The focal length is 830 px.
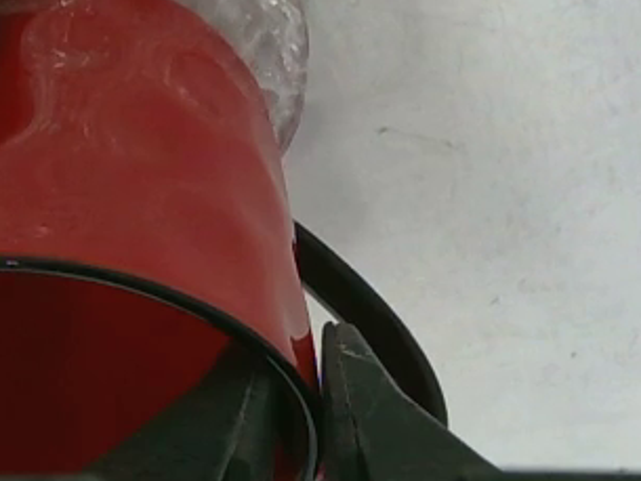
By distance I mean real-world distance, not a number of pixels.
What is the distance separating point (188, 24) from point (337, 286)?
6.2 cm

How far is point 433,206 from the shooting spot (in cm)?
22.0

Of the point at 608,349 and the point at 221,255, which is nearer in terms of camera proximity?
the point at 221,255

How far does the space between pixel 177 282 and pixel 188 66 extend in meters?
0.055

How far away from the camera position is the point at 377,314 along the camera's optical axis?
0.177 m

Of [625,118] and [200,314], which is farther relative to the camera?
[625,118]

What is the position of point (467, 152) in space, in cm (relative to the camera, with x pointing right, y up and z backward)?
(3.7, 2.2, -20.9)

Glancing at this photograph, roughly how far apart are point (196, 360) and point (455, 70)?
0.288 ft

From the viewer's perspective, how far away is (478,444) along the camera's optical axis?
0.306m

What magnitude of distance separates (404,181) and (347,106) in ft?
0.096

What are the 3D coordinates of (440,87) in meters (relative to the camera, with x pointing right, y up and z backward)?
(0.028, 0.036, -0.194)

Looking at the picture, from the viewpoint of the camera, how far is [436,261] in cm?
23.5

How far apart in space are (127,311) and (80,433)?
32 mm

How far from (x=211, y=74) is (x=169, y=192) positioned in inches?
1.57

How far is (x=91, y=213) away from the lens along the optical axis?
0.342ft

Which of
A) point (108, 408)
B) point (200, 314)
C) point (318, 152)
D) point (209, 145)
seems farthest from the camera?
point (318, 152)

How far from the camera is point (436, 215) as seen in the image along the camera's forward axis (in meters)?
0.222

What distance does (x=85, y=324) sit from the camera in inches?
7.38

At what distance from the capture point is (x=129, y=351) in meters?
0.182

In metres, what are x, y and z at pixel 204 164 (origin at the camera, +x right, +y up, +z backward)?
(-0.017, 0.011, -0.125)

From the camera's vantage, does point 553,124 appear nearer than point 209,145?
No

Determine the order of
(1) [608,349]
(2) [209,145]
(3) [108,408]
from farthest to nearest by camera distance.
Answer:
(1) [608,349] > (3) [108,408] > (2) [209,145]

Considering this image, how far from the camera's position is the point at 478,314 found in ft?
0.833
